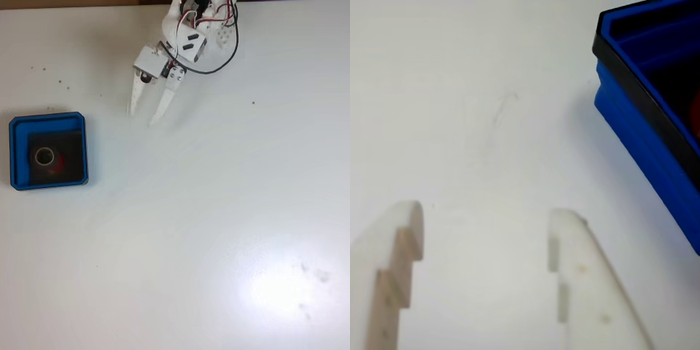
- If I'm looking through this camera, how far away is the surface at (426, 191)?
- 22.5cm
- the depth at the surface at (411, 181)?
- 22.6cm
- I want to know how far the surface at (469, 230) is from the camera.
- 21.6cm
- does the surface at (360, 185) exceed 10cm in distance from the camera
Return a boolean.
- True
